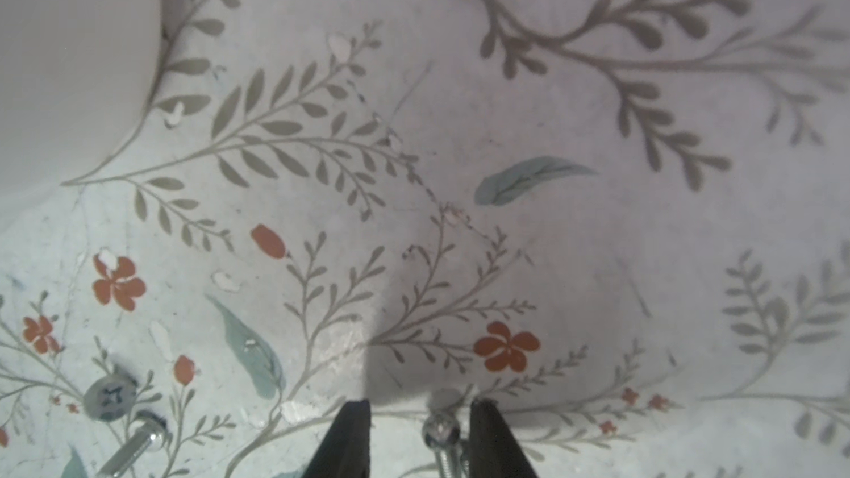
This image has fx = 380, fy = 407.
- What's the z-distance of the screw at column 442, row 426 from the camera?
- 102mm
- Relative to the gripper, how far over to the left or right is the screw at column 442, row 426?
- 6mm to the right
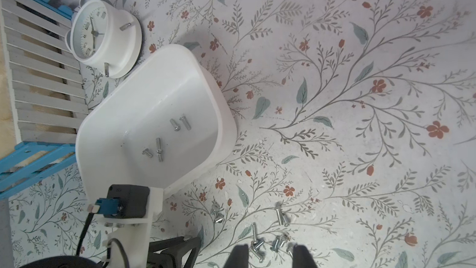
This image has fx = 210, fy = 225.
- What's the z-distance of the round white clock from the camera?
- 335mm
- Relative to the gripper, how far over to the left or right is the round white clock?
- 274mm to the left
